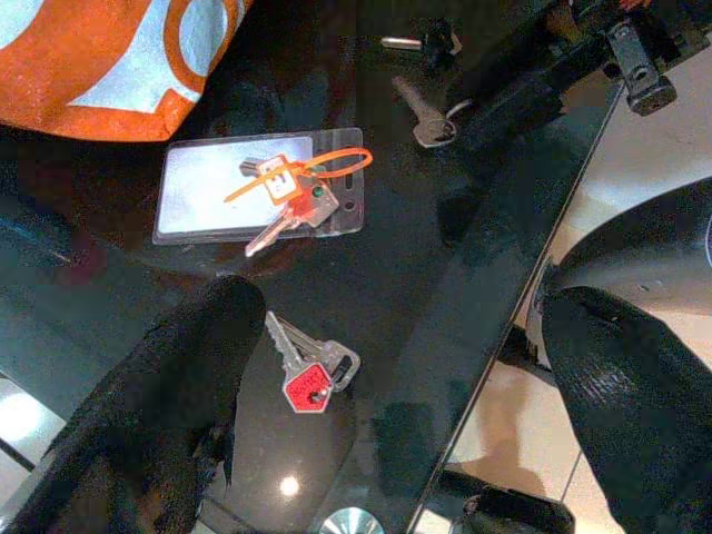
the red tag at <307, 392> distance to camera = 0.20 metres
width of the red tag at <307, 392> in scene = 0.02 metres
the red tag at <307, 392> ↔ the silver key at <434, 130> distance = 0.15 metres
